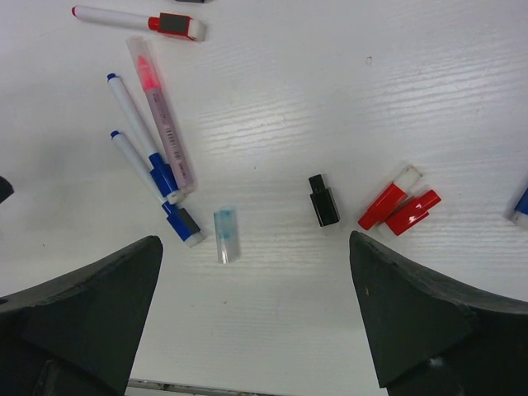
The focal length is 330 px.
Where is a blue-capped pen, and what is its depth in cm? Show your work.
Location: (178, 218)
Edge pixels: (111, 133), (197, 242)
Size in the image = √((197 − 111)² + (242 − 133)²) = 139 px
True size ≈ 11.1 cm
Distance = focal length × true size ÷ size in the image = 330 × 11.1 ÷ 139 = 26.4 cm
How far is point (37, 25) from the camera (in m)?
0.265
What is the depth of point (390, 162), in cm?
20.4
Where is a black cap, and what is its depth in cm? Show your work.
Location: (323, 202)
Edge pixels: (314, 175), (330, 223)
Size in the image = √((330 − 314)² + (223 − 175)²) = 51 px
True size ≈ 3.3 cm
Distance = focal length × true size ÷ size in the image = 330 × 3.3 ÷ 51 = 21.4 cm
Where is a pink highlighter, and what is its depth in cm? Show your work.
Location: (138, 49)
Edge pixels: (134, 37), (188, 192)
Size in the image = √((188 − 134)² + (192 − 37)²) = 164 px
True size ≈ 12.1 cm
Distance = focal length × true size ÷ size in the image = 330 × 12.1 ÷ 164 = 24.3 cm
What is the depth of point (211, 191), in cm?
24.4
